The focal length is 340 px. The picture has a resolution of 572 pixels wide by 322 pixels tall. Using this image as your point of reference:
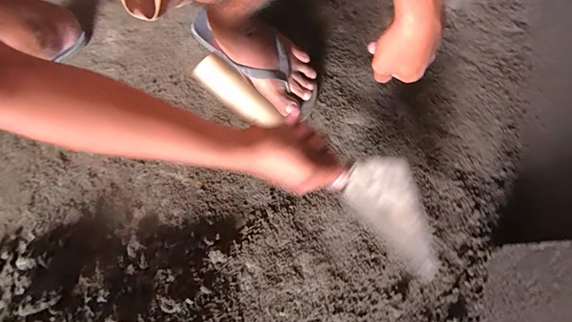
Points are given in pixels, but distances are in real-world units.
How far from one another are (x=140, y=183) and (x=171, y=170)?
2.01 inches

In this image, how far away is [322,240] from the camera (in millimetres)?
513

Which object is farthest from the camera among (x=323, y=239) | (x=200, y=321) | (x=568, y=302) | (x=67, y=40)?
(x=67, y=40)

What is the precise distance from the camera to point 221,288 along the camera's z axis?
481mm

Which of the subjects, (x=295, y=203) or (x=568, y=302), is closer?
(x=568, y=302)

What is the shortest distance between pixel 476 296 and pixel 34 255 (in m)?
0.63

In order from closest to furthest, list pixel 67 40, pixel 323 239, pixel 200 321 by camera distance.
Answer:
pixel 200 321 → pixel 323 239 → pixel 67 40

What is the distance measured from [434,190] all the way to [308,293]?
0.26 meters

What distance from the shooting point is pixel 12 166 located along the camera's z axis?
0.54m

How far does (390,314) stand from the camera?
1.607ft

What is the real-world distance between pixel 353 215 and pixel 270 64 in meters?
0.27

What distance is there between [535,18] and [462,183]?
14.02 inches

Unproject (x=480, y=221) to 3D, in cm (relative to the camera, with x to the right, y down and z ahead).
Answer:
(29.9, 9.4, 52.4)

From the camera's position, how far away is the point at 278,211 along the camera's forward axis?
1.706 feet

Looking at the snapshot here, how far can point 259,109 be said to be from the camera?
387 mm

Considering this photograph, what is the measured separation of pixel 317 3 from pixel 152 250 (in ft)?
1.68

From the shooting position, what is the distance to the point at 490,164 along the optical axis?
0.56m

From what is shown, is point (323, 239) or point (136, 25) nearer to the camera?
point (323, 239)

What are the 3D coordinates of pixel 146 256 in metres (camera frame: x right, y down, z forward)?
(-0.197, 0.135, 0.482)

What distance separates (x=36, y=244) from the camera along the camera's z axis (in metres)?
0.50

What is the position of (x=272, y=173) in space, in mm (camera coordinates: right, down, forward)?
(-15, 13, 368)

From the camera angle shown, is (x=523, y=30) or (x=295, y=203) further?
(x=523, y=30)

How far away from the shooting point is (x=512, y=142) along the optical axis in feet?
1.87
